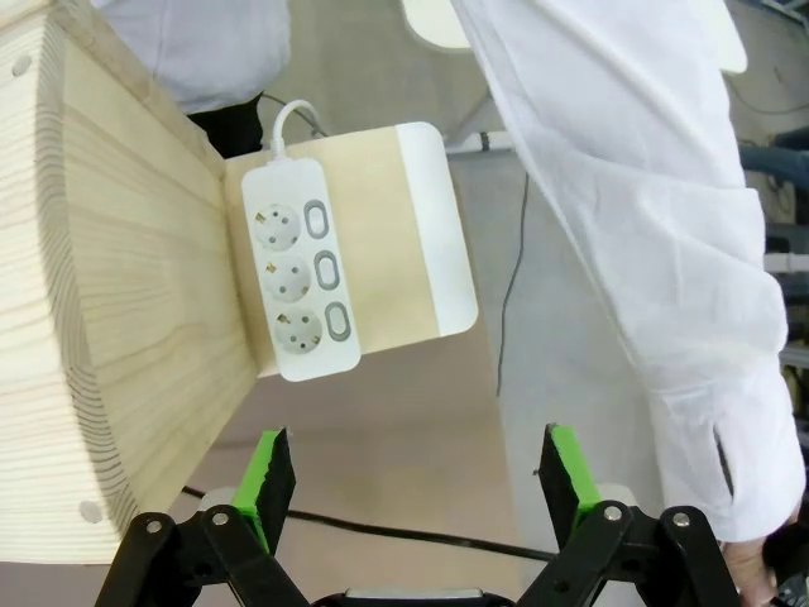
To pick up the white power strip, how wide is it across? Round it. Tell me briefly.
Probably around 7 centimeters.

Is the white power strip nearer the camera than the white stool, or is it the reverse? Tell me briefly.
The nearer one is the white power strip.

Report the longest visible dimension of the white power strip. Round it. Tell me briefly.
I'd say 18 centimeters.

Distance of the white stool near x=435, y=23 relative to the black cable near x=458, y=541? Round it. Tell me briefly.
Somewhere around 60 centimeters.

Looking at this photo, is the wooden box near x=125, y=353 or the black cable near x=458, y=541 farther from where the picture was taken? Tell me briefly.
It's the black cable.

